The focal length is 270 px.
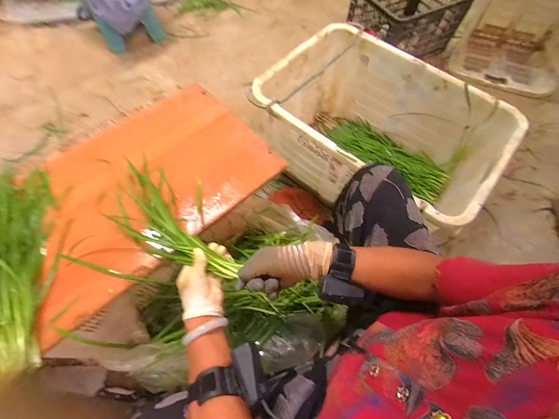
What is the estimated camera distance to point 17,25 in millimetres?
1458

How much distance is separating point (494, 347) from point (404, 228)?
0.950 feet

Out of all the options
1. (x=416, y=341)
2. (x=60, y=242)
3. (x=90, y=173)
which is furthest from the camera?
(x=90, y=173)

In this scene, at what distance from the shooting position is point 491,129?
0.84 meters

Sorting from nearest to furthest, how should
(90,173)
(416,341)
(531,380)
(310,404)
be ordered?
(531,380) < (416,341) < (310,404) < (90,173)

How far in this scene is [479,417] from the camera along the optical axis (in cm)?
19.5

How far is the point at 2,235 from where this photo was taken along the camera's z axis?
0.51m

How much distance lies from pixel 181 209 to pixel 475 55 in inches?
77.59

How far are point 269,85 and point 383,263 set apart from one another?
66.2 cm

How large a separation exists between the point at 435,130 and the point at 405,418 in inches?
40.39

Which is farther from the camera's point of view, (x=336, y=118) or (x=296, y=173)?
(x=336, y=118)

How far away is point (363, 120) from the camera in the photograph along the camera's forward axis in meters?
1.16

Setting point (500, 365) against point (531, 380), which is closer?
point (531, 380)

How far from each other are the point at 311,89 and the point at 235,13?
2.938ft

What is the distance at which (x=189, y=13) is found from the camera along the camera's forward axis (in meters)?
1.56

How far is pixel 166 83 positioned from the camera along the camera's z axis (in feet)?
4.30

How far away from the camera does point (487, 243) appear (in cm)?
96.0

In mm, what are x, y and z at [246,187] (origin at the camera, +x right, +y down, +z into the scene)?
(-76, -50, 616)

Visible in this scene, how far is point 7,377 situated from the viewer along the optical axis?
1.330 ft

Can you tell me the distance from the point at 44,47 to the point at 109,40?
37.6 cm

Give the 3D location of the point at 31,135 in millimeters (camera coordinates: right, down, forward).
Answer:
(-1099, -329, 1193)

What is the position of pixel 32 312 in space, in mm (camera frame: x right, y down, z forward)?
(-434, 181, 473)

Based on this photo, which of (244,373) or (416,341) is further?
(244,373)
